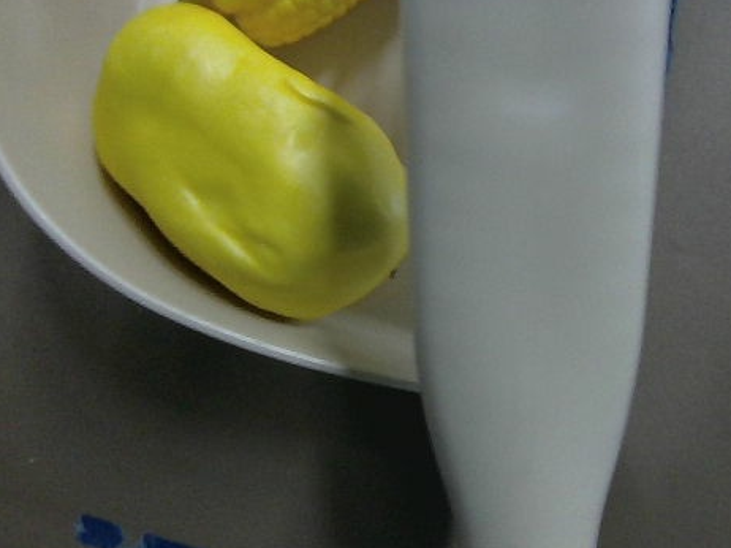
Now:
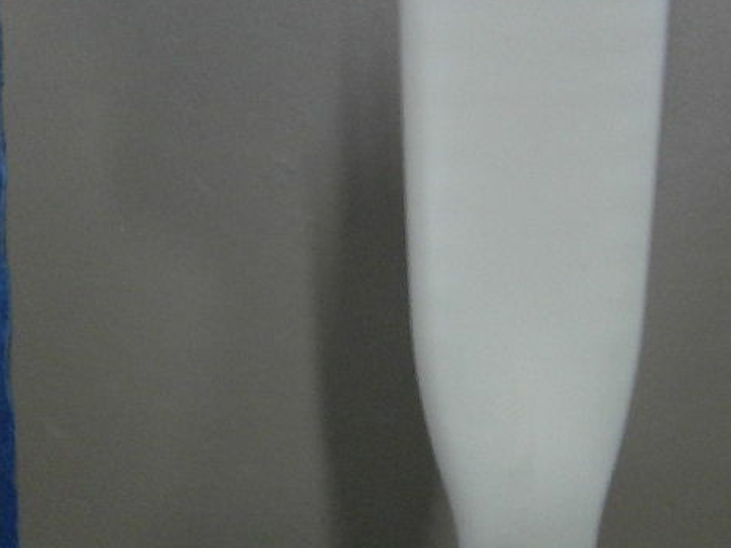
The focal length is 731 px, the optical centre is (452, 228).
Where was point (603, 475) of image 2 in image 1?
moved
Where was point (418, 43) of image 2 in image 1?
moved
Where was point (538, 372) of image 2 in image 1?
moved
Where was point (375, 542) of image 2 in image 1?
out of view
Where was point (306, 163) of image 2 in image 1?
out of view
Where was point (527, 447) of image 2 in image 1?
moved
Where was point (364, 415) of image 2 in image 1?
out of view
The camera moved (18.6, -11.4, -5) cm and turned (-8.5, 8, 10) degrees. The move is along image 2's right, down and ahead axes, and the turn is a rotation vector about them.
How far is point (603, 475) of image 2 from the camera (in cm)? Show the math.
Match in image 1: it moved, so can't triangulate
Estimated depth ≈ 12.3 cm
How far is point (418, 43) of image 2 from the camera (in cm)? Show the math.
Match in image 1: it moved, so can't triangulate
Estimated depth ≈ 11.3 cm
